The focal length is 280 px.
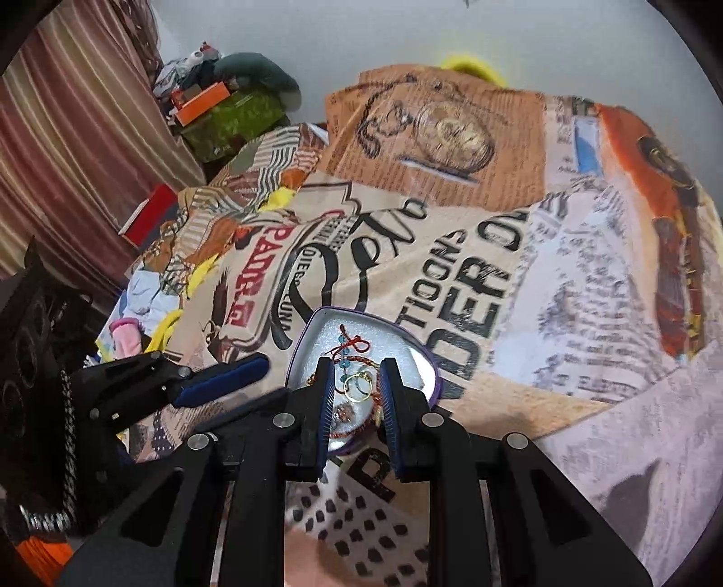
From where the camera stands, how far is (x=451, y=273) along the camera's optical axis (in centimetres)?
20.9

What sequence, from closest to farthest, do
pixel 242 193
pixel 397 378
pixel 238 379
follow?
pixel 397 378
pixel 238 379
pixel 242 193

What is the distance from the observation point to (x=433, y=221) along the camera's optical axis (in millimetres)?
290

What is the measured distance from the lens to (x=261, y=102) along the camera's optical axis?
1.188 metres

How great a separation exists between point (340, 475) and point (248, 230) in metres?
0.270

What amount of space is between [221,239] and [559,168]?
2.418ft

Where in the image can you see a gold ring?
[359,386]

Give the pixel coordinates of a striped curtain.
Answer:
(68, 136)

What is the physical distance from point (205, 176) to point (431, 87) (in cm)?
156.0

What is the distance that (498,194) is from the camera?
13.05 inches

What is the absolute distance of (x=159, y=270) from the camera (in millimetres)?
638

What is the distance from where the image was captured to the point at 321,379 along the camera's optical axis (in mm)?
101

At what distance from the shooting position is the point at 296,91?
122.9cm

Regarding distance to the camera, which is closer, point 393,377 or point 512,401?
point 393,377

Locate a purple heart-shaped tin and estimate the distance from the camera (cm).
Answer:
(312, 325), 19.9 cm

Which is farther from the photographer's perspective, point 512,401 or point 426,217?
point 426,217

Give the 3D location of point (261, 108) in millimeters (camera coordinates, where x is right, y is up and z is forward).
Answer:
(-494, 1033, 1204)

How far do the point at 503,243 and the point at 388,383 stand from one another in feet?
0.569

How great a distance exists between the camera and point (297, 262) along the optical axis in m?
0.252

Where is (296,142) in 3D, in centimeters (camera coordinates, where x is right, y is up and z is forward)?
(-18.0, 50.1, 78.7)
